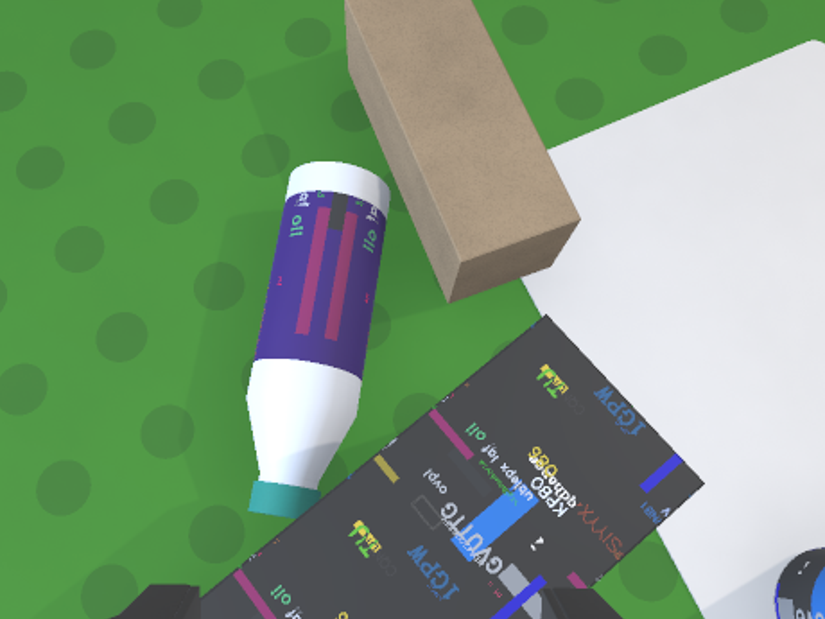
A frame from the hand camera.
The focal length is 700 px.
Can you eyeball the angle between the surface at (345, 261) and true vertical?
64 degrees
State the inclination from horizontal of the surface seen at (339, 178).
6 degrees
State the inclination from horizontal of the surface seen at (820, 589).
90 degrees
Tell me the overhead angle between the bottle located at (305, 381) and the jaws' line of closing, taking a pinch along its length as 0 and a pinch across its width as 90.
82 degrees
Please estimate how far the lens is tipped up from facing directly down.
18 degrees
